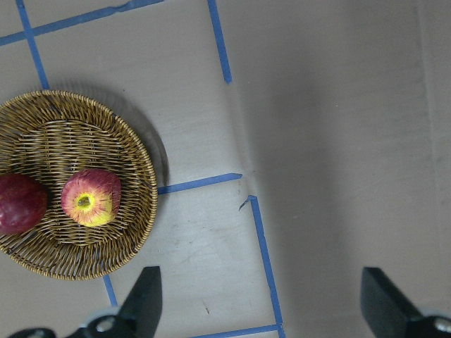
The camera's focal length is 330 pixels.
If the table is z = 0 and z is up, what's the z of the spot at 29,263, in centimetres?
3.8 centimetres
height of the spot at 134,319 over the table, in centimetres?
34.4 centimetres
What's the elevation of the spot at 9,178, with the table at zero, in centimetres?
5.1 centimetres
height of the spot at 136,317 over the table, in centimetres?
34.3 centimetres
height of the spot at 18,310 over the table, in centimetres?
0.0 centimetres
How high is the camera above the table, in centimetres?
43.3 centimetres
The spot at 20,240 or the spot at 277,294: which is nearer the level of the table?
The spot at 277,294
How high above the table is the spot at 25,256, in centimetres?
3.4 centimetres
